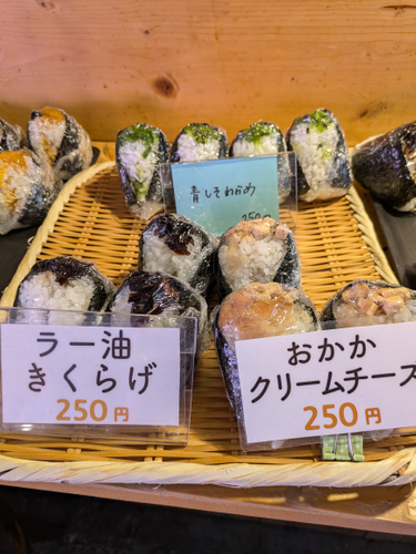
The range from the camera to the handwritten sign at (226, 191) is 452 mm.
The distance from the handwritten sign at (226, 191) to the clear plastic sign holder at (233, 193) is 7 mm.
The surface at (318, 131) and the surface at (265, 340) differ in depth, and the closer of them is the surface at (265, 340).
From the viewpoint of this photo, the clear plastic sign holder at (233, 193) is 453 mm away.
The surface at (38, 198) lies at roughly 496 mm from the camera.
